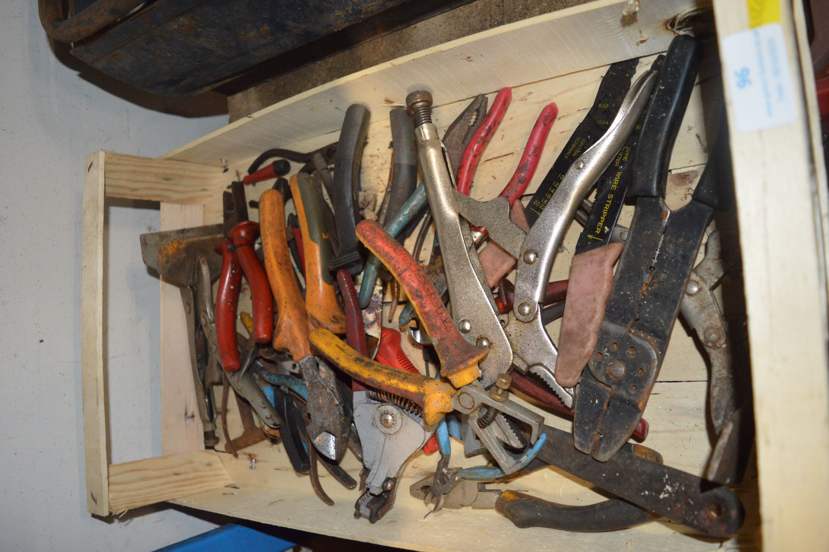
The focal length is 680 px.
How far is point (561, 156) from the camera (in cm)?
41.1
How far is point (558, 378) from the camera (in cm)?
37.6
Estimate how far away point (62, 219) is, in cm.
53.1
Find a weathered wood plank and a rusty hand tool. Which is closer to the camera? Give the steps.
Weathered wood plank: at (93, 335), depth ≈ 47.5 cm
Rusty hand tool: at (647, 268), depth ≈ 35.8 cm
Compare the depths: 35.8 < 47.5
Answer: rusty hand tool
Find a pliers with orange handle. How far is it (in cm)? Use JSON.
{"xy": [299, 313], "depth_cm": 47.4}
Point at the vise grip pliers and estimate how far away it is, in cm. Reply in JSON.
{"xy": [524, 246], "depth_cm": 39.1}
